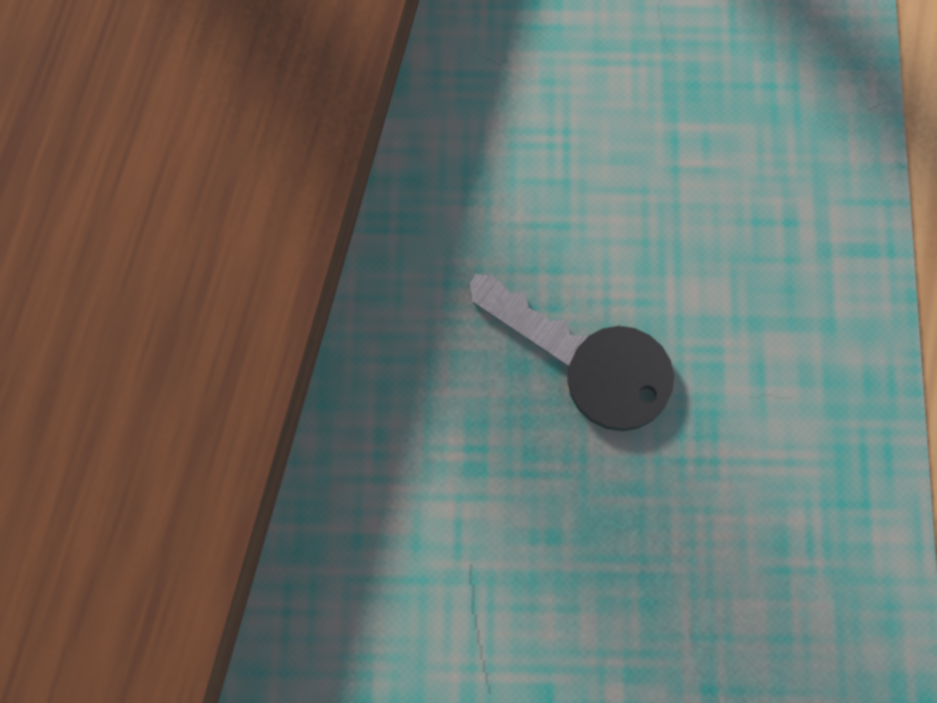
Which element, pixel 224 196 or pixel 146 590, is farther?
pixel 224 196

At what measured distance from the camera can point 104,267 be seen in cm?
29.9

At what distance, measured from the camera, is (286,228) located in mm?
302

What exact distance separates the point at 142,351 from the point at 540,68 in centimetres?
11.5

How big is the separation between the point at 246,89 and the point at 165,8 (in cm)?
2.8

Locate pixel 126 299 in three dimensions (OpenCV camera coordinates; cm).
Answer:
(-7.2, -1.1, 29.7)

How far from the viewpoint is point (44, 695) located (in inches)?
10.84

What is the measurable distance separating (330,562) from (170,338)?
0.06 m

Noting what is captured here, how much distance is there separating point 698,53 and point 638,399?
8.7 cm

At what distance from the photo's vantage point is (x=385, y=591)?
299 mm

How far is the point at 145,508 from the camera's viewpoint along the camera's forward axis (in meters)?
0.28

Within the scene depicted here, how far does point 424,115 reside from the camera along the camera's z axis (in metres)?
0.33

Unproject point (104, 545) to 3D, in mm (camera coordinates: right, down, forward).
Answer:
(-73, 39, 283)

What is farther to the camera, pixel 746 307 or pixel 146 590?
pixel 746 307

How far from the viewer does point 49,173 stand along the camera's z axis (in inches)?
12.01

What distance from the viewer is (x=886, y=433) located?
30.8 cm
